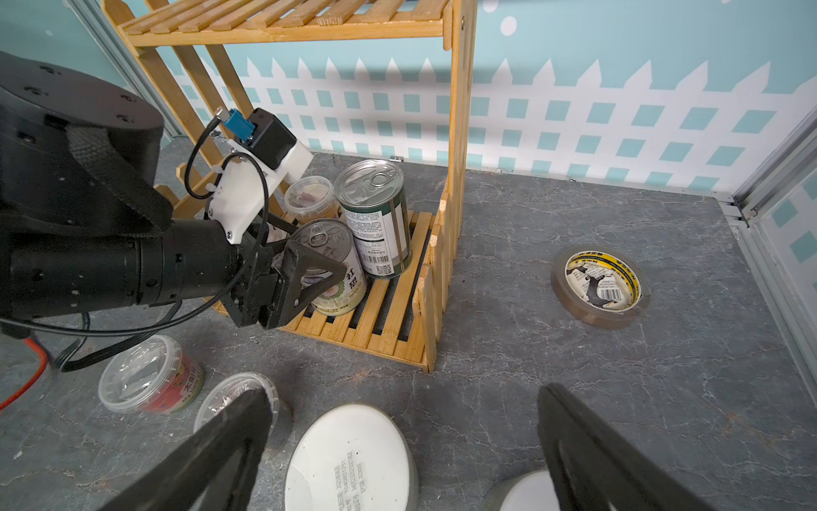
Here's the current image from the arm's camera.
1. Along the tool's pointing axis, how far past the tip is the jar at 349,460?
Around 5.2 centimetres to go.
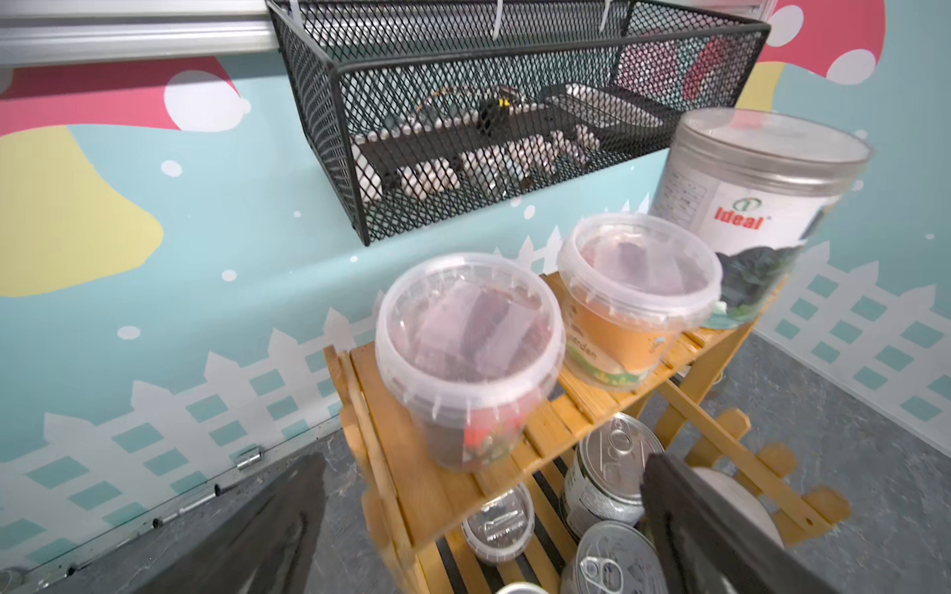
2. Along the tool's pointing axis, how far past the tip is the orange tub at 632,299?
Around 5.2 centimetres to go.
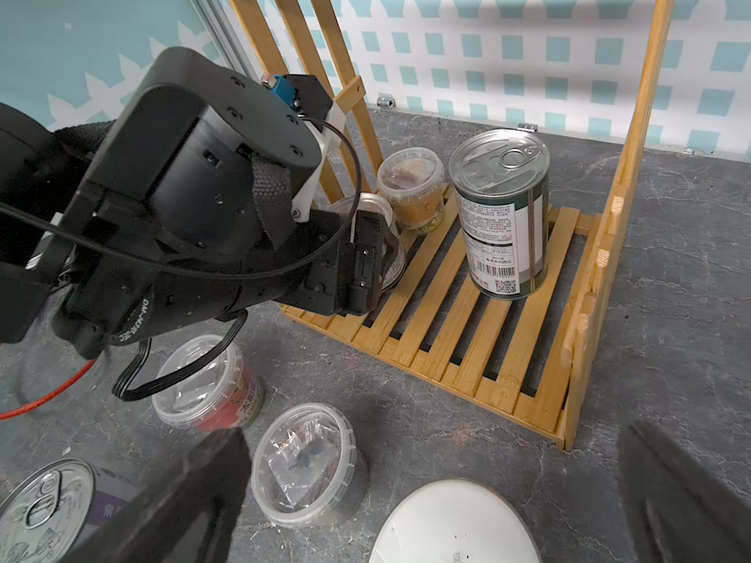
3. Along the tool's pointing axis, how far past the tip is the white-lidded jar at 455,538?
Around 4.8 centimetres to go.
